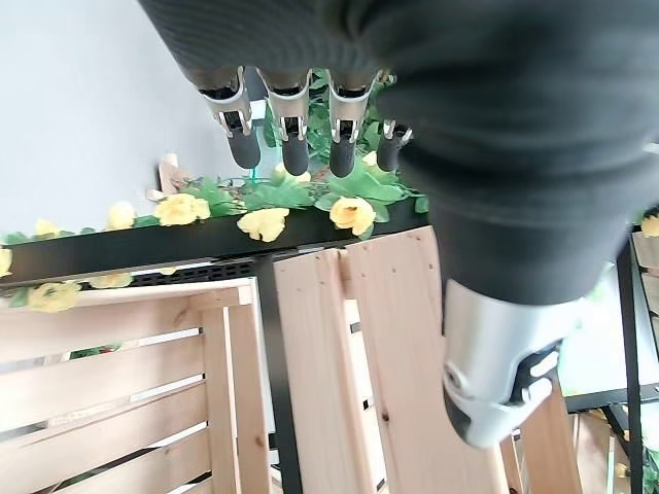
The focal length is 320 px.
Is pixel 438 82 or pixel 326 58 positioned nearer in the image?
pixel 438 82

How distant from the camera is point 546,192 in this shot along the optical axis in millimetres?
50

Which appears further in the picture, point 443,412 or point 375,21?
point 443,412

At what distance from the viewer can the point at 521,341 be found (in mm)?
66

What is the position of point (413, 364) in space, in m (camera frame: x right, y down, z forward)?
(0.039, 0.050, 0.164)

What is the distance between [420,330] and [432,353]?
0.48 inches

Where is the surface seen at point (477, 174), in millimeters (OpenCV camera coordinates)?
(23, -15, 53)

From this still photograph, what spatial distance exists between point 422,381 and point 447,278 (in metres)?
0.107

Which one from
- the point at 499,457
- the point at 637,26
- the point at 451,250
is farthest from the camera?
the point at 499,457

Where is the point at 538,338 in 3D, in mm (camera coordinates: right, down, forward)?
(40, 15, 65)

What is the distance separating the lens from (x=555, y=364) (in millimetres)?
70

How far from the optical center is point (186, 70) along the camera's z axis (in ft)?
0.282

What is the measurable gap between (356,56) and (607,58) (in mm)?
43

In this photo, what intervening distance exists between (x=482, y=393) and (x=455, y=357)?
0.033 feet

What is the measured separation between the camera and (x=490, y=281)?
62mm

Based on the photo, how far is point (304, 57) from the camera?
0.073 m

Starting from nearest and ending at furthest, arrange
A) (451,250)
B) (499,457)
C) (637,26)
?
1. (637,26)
2. (451,250)
3. (499,457)

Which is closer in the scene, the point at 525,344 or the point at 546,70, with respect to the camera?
the point at 546,70

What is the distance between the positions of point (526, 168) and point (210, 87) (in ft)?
0.353

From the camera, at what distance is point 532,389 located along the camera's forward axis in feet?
0.236

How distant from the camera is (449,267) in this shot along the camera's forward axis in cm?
6.8

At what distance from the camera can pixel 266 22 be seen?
6.5 cm

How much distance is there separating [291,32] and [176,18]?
0.025m
